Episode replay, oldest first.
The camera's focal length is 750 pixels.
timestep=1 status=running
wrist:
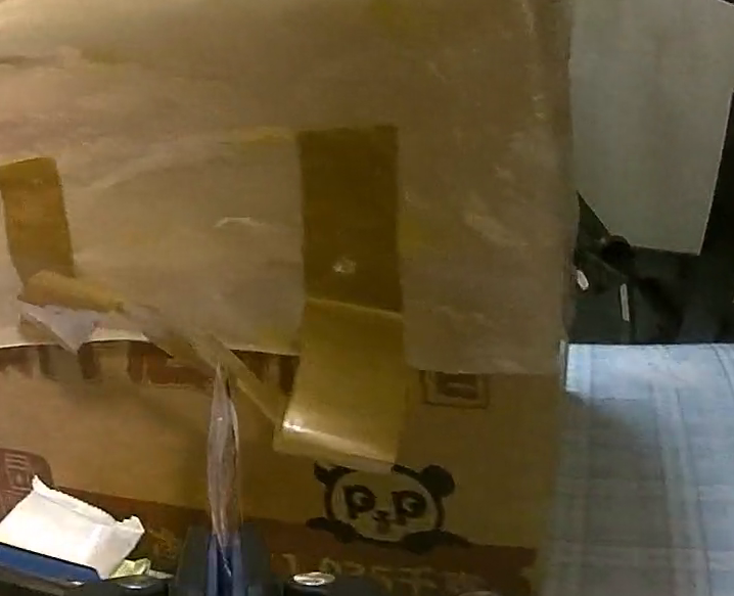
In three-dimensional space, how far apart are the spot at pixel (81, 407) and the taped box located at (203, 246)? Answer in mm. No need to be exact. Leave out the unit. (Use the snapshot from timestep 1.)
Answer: 89
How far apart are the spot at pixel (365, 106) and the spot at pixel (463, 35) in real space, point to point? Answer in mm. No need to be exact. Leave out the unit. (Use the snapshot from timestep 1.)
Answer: 34
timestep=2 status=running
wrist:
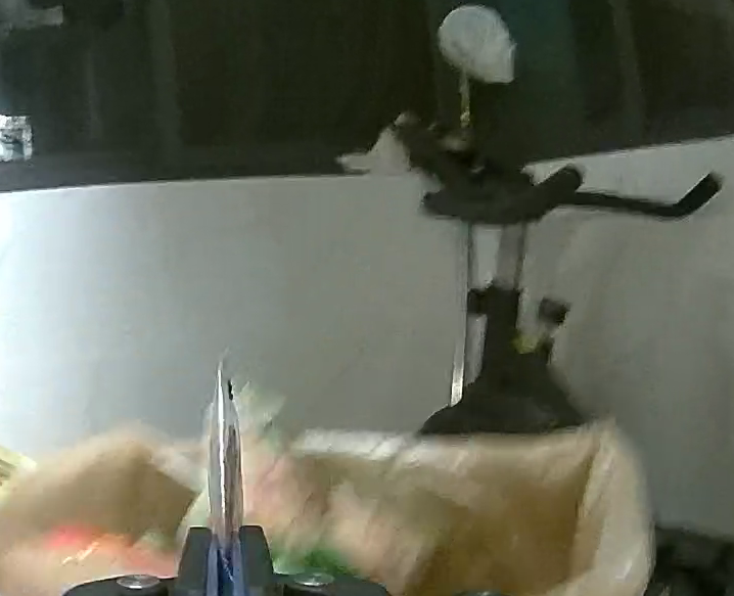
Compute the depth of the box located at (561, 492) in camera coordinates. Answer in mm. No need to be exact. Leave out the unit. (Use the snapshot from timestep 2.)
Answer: 371
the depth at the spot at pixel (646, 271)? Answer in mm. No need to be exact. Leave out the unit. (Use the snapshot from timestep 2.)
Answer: 1325
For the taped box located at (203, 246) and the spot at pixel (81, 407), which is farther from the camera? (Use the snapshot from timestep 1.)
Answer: spot at pixel (81, 407)
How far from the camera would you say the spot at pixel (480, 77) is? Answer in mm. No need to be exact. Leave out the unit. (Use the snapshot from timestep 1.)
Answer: 196
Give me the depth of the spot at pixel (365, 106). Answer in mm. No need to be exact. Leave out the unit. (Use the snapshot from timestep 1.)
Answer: 205
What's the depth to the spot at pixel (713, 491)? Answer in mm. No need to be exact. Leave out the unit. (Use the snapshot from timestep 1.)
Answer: 317
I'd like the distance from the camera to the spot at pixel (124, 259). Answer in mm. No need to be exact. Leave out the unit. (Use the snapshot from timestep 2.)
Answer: 1320
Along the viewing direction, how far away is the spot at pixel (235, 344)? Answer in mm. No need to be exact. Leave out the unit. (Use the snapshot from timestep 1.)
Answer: 239
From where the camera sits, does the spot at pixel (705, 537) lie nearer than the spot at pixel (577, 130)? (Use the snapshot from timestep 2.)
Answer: Yes.
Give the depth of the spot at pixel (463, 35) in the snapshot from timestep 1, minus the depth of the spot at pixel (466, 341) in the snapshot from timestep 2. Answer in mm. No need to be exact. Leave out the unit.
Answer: -1507
